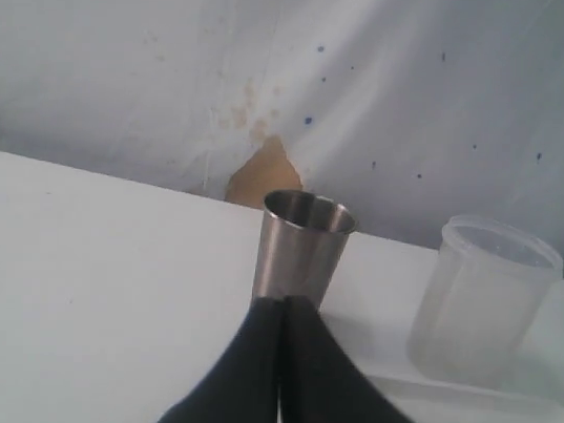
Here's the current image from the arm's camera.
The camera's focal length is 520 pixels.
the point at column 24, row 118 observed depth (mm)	784
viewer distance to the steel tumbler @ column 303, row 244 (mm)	425
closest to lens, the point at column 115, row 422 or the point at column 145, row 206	point at column 115, row 422
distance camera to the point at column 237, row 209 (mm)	749
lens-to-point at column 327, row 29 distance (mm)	717
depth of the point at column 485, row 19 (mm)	702
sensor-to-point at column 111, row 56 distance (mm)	744
